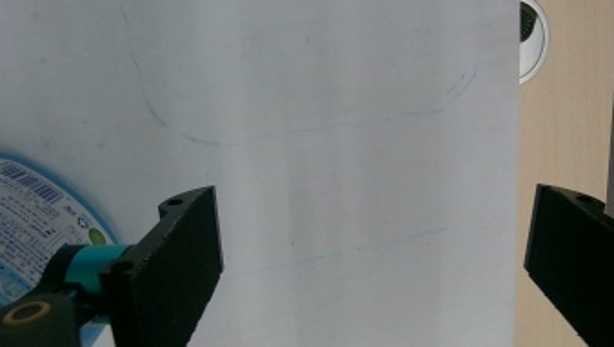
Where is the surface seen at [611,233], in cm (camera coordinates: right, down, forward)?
(5.9, 1.2, 7.3)

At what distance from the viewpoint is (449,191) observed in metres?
0.233

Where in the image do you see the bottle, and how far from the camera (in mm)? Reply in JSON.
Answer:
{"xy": [0, 229], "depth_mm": 138}

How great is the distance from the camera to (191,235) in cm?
9.0

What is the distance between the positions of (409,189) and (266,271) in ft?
0.309

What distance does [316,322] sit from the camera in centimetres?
23.3

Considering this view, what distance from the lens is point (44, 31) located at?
0.179m

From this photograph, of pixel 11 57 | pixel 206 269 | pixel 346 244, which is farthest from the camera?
pixel 346 244

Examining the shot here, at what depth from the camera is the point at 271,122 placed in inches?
8.05

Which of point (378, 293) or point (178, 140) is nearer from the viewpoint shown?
point (178, 140)

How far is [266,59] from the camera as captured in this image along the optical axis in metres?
0.198

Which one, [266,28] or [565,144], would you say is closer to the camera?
[266,28]

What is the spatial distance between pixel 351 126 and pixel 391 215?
5.8 cm

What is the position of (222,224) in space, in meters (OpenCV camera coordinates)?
(-0.044, 0.027, 0.210)

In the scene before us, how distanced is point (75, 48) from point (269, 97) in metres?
0.088

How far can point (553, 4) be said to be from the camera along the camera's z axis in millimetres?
246

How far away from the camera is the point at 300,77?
20.3 centimetres
